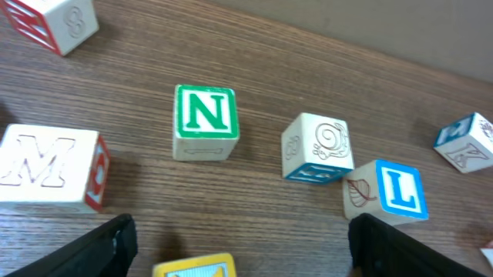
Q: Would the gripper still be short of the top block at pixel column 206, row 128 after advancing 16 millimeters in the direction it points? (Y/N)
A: Y
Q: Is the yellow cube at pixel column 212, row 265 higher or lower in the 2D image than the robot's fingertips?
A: Lower
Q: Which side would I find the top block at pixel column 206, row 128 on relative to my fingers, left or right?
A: Left
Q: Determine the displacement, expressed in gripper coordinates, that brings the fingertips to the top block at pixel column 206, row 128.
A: Left 18 millimeters; up 24 millimeters; forward 39 millimeters
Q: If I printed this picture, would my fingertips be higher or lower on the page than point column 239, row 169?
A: Lower
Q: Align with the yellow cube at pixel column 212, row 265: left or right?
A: Left
